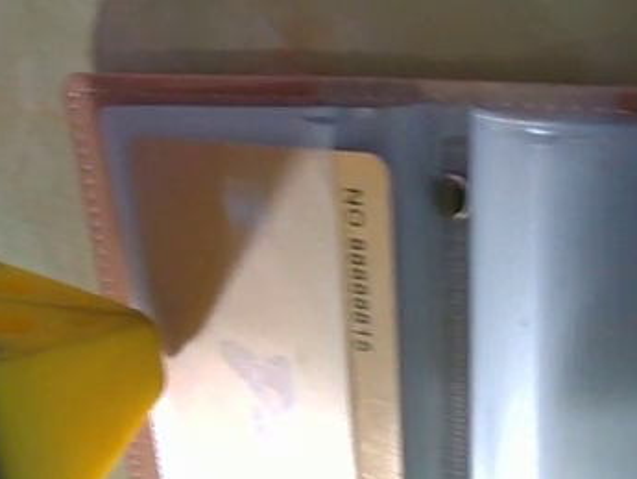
Not the pixel distance, the real one: how far is the point at <93, 200> from the point at <488, 450>? Give it in cm. 9.3
Which of the point at <104, 324> or the point at <93, 200> is the shorter distance from the camera? point at <104, 324>
Which one is deeper in the image, the point at <126, 208> or the point at <488, 450>? point at <126, 208>
Let me know the depth of the point at <229, 71>. Give it in cm. 11.9
